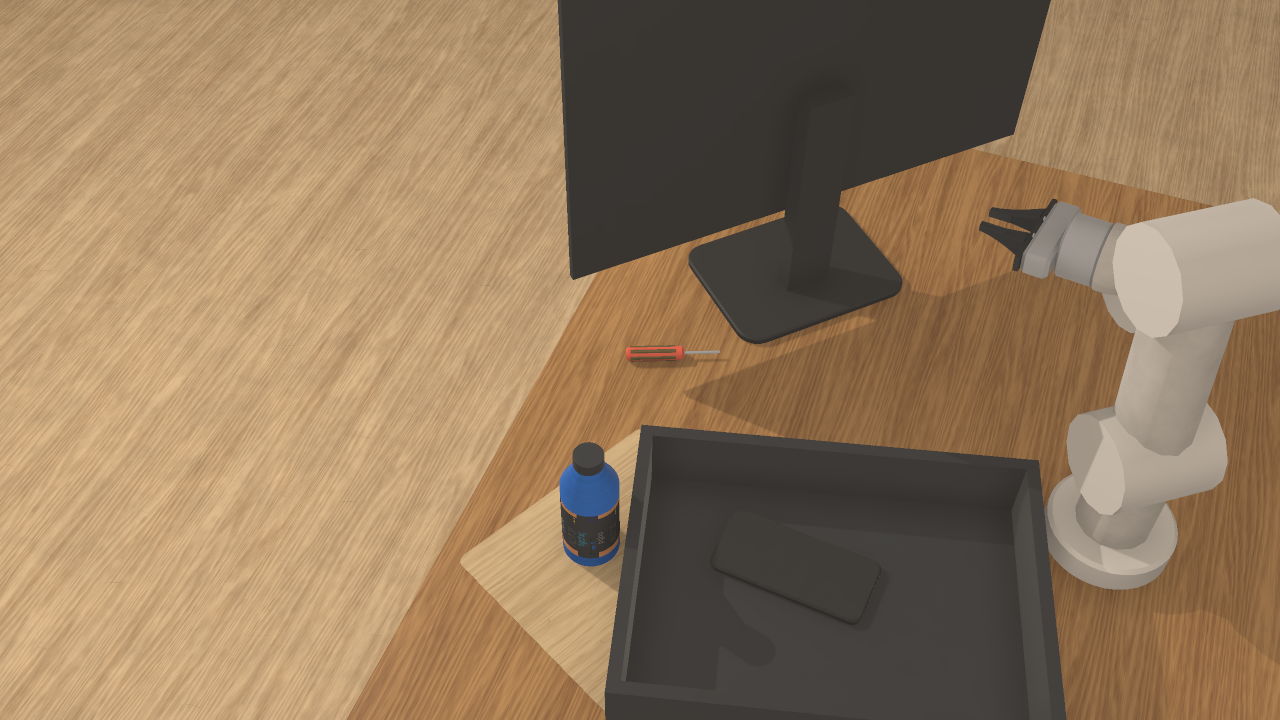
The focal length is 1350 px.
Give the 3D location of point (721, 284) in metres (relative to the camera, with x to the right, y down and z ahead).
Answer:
(0.097, -0.089, 1.598)

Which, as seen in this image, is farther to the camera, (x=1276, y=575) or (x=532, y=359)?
(x=532, y=359)

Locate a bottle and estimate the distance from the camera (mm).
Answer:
(590, 507), 1274 mm

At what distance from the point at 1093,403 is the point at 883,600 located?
366 mm

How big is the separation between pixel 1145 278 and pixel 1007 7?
460 mm

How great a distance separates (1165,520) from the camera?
135.1cm

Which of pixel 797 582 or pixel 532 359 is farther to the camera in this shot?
pixel 532 359

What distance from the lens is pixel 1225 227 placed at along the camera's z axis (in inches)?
42.79

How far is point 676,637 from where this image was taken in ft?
4.253

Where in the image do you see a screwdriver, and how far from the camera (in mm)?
[660,353], 1520 mm

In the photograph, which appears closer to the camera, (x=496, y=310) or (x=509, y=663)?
(x=509, y=663)

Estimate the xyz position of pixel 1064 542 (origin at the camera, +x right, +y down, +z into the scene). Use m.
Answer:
(0.420, 0.181, 1.335)

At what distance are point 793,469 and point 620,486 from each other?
0.182 meters

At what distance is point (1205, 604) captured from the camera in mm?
1328

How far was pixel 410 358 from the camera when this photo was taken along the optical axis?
2576 millimetres

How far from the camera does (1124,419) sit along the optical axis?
1.223 m

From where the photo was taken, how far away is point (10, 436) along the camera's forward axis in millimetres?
2446

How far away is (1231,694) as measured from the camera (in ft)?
4.150

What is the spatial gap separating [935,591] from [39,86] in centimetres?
259.5
